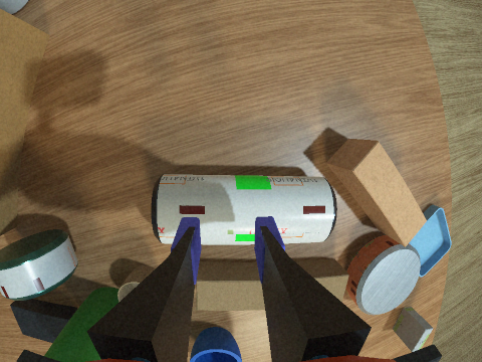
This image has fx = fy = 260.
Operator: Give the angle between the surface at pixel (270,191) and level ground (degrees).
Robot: 46
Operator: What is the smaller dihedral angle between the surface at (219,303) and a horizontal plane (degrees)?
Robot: 0
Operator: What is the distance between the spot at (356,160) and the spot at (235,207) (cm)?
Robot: 10
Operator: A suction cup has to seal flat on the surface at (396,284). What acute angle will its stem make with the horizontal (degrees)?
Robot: 90
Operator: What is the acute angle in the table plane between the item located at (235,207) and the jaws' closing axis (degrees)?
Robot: 2
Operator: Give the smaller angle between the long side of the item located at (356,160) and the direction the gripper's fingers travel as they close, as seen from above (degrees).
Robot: 46
